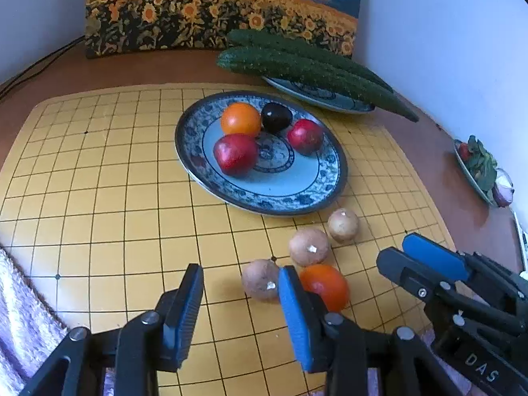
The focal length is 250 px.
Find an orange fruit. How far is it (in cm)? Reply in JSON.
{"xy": [241, 119], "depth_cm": 18.5}
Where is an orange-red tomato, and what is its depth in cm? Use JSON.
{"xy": [325, 286], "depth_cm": 12.3}
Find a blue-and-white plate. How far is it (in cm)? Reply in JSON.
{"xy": [289, 191], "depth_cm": 18.7}
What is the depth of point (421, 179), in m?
0.26
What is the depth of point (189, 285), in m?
0.10
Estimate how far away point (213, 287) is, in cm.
14.1
